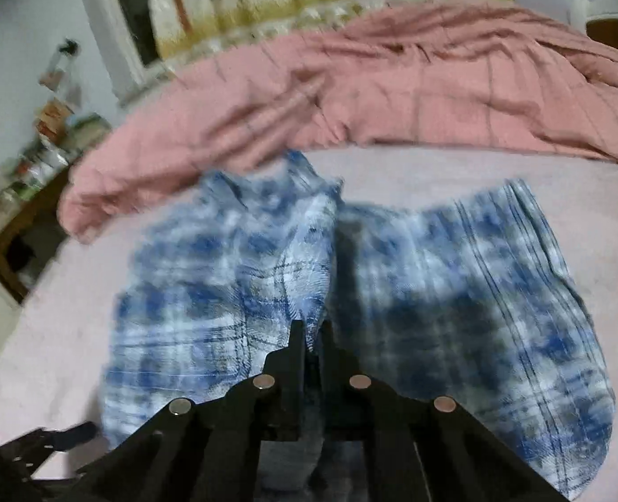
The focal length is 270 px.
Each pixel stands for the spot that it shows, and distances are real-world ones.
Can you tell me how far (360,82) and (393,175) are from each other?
0.192 meters

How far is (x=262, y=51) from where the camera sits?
0.487m

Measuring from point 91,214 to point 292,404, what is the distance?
0.675 metres

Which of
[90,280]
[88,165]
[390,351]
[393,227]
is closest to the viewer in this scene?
[390,351]

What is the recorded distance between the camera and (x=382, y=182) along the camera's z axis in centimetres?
32.0

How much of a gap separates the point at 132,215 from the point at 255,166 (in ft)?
1.048

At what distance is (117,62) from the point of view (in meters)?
0.908

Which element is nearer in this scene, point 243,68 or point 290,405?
point 290,405

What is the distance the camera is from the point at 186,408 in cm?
6.1

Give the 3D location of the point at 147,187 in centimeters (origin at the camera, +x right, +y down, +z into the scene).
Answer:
(-32.2, -12.8, 46.7)

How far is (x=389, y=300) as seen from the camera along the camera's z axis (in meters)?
0.187

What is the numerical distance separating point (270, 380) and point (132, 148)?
509 mm

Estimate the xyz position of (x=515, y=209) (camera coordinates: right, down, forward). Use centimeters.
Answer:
(15.6, -3.2, 16.2)

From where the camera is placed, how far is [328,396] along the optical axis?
0.235 ft

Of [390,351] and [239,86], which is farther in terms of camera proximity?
[239,86]

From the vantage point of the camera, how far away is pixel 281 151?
449mm

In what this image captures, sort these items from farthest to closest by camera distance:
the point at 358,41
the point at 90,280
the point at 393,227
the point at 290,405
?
1. the point at 358,41
2. the point at 90,280
3. the point at 393,227
4. the point at 290,405

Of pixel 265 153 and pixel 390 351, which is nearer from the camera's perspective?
pixel 390 351

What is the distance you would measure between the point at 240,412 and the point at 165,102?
564 millimetres

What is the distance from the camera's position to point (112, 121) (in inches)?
41.86

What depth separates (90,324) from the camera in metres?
0.279

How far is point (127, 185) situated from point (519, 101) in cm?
68.5

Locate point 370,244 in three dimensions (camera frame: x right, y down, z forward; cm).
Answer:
(5.2, -0.6, 22.8)
